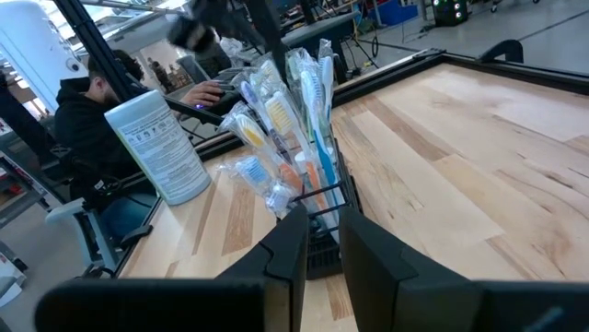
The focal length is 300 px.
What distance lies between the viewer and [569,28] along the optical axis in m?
2.75

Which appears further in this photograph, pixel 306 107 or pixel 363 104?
pixel 363 104

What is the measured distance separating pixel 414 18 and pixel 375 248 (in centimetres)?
653.0

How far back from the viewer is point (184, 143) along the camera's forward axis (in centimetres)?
59.2

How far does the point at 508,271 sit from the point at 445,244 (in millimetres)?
55

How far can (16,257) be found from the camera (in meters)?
2.76

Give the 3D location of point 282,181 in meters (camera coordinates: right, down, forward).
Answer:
(-0.010, 0.010, 0.232)

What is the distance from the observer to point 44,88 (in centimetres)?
346.6

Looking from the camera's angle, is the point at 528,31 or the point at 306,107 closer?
the point at 306,107

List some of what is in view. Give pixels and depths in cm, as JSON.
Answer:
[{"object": "caddy", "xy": [321, 226], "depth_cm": 26.5}]

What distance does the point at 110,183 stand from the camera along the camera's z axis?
2.725ft

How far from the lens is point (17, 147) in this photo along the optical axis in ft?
3.50

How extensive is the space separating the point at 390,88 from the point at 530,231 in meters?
0.51

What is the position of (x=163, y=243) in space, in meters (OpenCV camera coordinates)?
(-0.222, 0.127, 0.503)

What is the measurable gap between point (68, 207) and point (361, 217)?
1.24 meters

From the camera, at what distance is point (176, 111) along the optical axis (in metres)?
0.73

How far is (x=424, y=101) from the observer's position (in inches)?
22.75
